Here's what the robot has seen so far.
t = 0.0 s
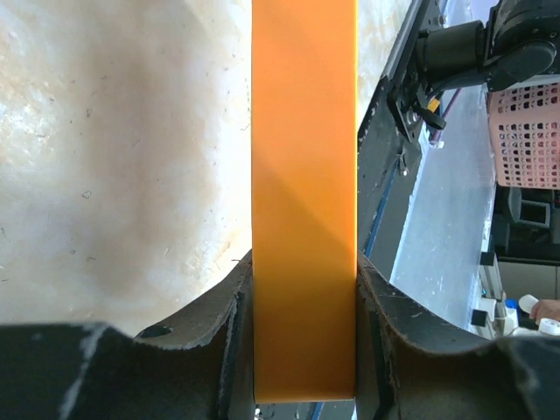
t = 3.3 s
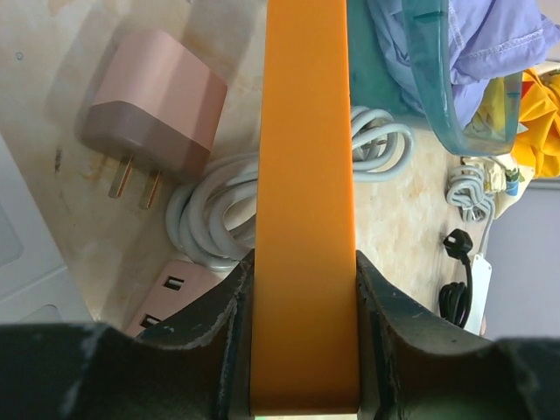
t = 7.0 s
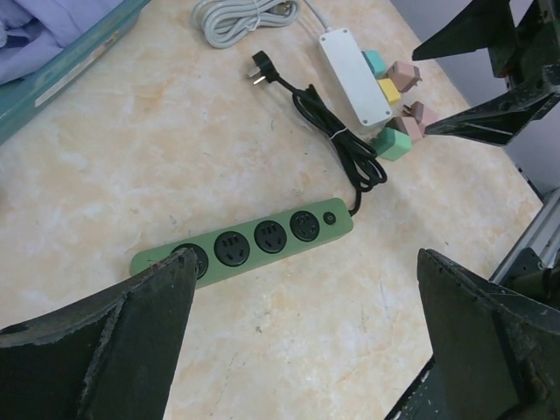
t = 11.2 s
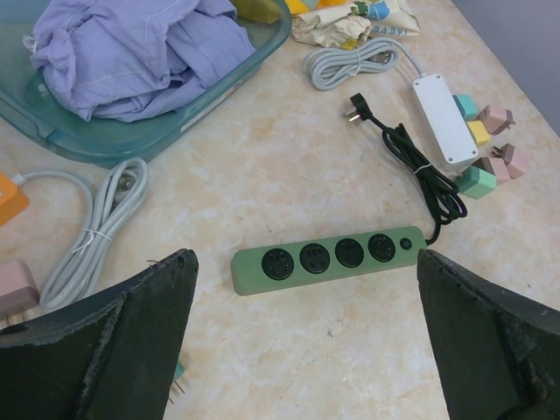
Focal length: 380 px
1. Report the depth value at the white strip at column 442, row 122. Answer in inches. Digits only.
22.3
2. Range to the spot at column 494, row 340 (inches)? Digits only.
3.4
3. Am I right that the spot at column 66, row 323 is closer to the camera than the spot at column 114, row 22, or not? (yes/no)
Yes
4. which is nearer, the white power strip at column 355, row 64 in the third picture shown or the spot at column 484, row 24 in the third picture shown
spot at column 484, row 24 in the third picture shown
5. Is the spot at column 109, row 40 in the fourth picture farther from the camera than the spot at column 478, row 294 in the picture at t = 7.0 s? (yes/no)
Yes
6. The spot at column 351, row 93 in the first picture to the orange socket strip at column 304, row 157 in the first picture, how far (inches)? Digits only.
0.9
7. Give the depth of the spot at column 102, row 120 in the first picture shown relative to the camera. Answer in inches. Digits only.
5.5
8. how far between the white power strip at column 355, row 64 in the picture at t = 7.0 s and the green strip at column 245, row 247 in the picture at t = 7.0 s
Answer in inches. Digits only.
13.0
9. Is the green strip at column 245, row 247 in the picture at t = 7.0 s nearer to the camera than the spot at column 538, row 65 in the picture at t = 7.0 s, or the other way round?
spot at column 538, row 65 in the picture at t = 7.0 s
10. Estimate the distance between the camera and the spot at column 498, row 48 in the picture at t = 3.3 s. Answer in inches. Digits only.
11.5
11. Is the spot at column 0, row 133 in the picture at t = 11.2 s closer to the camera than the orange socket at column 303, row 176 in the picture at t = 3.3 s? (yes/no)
No
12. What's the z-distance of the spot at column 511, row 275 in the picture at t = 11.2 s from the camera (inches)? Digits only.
20.5
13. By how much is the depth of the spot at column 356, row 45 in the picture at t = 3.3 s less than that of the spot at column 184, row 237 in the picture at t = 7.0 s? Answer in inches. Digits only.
4.4
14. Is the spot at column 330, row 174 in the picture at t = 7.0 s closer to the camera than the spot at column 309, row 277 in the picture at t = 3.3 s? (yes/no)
No
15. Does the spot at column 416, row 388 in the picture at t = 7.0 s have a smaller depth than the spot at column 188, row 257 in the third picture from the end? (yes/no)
No
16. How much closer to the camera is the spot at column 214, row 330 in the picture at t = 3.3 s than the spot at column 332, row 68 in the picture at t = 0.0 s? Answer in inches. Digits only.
1.3
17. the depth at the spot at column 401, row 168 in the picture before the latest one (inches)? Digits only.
22.2
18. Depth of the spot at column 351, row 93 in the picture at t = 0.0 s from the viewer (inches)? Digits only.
4.2
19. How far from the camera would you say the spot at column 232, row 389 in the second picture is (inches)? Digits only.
3.3
